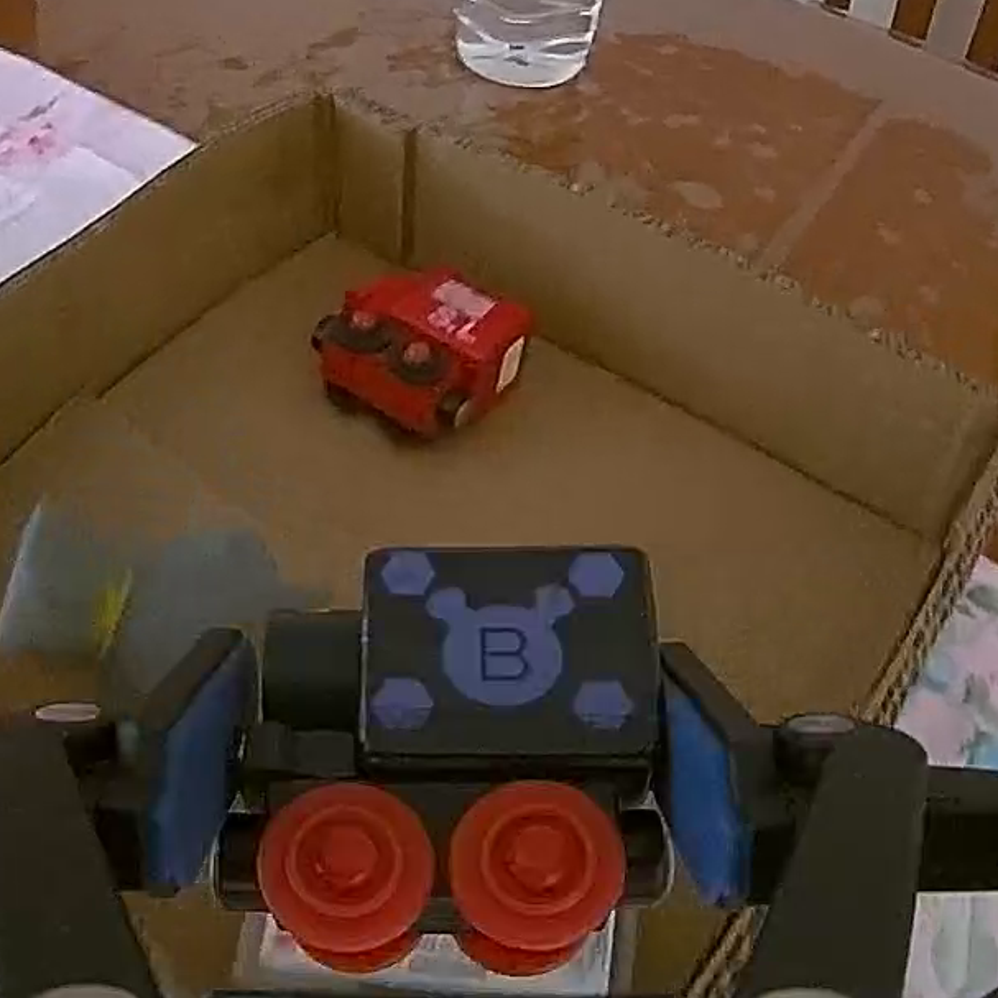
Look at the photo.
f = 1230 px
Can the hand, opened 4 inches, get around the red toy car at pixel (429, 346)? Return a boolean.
True
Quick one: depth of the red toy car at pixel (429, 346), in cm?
35.5 centimeters
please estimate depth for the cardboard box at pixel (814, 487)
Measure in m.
0.362 meters
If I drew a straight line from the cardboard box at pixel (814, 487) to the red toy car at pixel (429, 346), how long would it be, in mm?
125 millimeters
